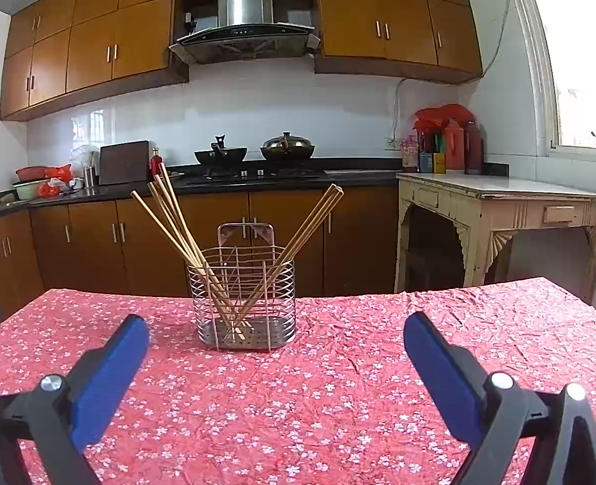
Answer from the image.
Estimate depth: the surface at (x=382, y=178). I need it in m.
1.57
How far is the surface at (x=82, y=240) from the surface at (x=333, y=312) in m?
1.67
Check which of the surface at (x=59, y=161) and the surface at (x=82, y=240) is farther from the camera.
surface at (x=59, y=161)
How far back from the lens is the surface at (x=333, y=312) in m?
0.53
The surface at (x=296, y=11) is how far from the camera in m?
1.74
I'd like to know the distance between the surface at (x=116, y=66) and the surface at (x=382, y=178). I need it in m.
1.72
